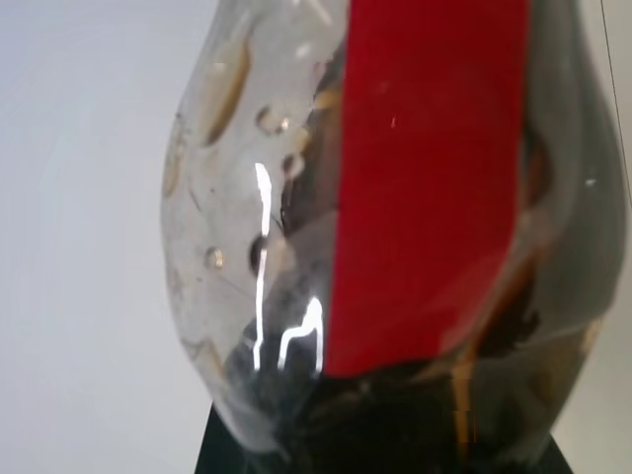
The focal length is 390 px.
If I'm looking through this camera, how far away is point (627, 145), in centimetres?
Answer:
The depth is 17.3 centimetres.
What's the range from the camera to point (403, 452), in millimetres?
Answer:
It's 57 millimetres away.
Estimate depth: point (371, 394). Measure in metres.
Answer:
Estimated at 0.081 metres.
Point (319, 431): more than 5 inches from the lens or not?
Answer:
no
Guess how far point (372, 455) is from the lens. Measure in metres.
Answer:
0.057 metres, roughly.
